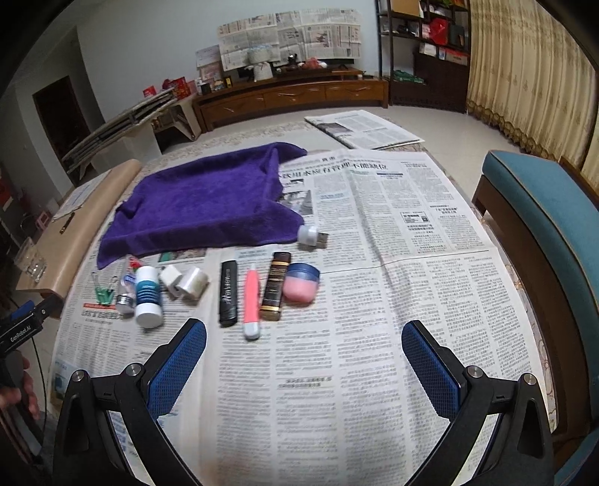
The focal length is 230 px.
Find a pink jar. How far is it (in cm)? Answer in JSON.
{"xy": [301, 286], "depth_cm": 22.8}
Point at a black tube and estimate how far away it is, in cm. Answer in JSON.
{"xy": [228, 292], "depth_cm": 24.1}
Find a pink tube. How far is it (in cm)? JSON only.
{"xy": [251, 299], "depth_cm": 23.2}
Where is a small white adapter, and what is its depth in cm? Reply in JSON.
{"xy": [312, 235], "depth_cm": 26.6}
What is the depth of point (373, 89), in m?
1.671
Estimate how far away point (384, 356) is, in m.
0.189
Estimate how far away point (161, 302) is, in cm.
25.3
